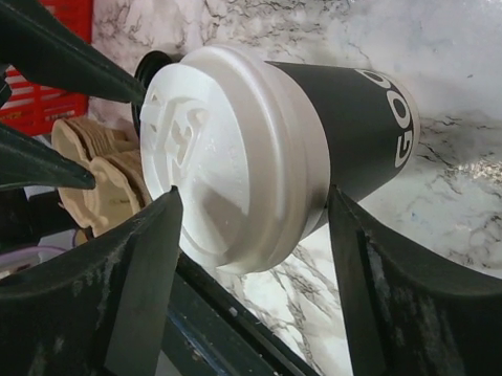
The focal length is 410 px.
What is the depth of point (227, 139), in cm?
13.6
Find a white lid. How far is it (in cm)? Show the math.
Location: (232, 133)
Edges: (180, 62), (290, 251)
Apparent size = sqrt((290 - 180)^2 + (251 - 62)^2) = 219 px
Physical size ≈ 7.7 cm
Depth = focal length * physical size / apparent size = 410 * 7.7 / 219 = 14.4 cm
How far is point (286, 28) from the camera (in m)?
0.27
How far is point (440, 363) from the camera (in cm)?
5.9
